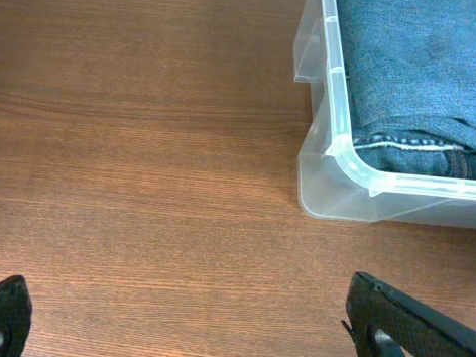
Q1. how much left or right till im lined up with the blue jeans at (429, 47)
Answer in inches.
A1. 7.3 in right

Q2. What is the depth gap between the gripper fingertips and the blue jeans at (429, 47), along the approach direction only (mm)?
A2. 203 mm

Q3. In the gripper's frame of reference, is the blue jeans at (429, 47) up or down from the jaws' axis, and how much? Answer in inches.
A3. 2.0 in up

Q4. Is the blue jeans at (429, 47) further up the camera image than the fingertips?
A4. yes

